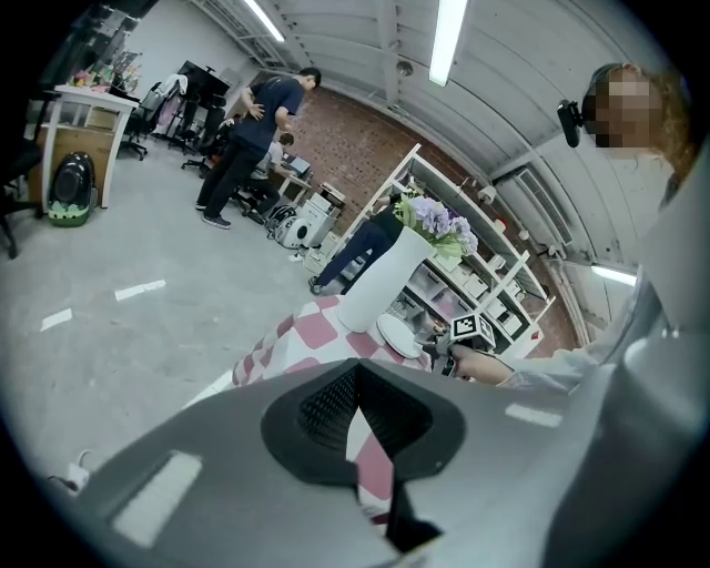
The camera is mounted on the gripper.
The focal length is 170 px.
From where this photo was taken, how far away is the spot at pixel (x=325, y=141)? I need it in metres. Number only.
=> 2.35
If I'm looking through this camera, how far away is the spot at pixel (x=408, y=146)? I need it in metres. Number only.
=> 2.18
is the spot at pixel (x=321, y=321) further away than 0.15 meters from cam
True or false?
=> true
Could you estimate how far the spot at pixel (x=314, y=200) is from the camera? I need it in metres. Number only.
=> 2.13
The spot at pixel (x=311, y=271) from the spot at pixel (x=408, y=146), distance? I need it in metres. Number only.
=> 2.43
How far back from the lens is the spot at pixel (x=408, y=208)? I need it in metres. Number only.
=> 0.29
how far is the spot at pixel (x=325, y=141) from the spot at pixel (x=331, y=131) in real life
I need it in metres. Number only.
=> 0.21
